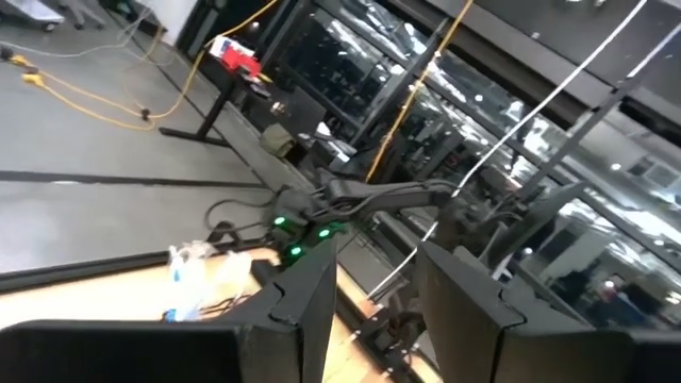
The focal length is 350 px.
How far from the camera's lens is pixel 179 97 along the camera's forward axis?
11.920 ft

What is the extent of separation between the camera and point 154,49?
4.223 metres

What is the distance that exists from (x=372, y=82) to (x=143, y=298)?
354.3 centimetres

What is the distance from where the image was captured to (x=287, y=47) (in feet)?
13.610

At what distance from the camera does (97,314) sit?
1.574 feet

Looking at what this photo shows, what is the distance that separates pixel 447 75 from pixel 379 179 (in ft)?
4.423

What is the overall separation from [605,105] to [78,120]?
3.971 meters

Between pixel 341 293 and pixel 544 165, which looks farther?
pixel 544 165

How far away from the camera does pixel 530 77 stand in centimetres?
307.6

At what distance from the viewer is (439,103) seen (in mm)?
3493

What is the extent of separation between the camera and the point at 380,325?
0.824 meters

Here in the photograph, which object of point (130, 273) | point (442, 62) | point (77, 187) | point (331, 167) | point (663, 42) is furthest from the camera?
point (442, 62)

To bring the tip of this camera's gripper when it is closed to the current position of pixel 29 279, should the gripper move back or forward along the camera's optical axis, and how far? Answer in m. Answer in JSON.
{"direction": "forward", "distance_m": 0.336}

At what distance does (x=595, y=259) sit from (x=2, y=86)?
4546 millimetres

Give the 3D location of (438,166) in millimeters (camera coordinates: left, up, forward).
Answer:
(-348, 104, 1260)

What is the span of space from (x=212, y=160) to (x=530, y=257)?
10.019 ft

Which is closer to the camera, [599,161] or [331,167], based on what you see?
[331,167]

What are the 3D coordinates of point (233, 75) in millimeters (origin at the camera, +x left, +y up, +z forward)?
(802, 872, 2494)

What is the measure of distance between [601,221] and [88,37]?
199.73 inches

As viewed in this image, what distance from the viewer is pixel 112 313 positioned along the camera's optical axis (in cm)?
49.4

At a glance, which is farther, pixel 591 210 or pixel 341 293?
pixel 591 210

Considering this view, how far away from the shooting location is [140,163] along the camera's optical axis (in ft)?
7.573

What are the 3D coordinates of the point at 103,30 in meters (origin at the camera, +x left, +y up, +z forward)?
(2.585, 1.773, 3.667)

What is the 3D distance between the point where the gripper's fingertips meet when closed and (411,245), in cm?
114.9

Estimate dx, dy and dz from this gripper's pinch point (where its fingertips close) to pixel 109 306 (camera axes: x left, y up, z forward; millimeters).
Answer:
(354, -145, 390)

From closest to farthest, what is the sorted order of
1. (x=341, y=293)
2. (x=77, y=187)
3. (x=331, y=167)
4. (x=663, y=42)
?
(x=341, y=293)
(x=77, y=187)
(x=331, y=167)
(x=663, y=42)

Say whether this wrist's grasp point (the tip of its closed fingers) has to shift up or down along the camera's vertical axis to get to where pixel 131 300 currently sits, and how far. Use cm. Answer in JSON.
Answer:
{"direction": "down", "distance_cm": 14.4}
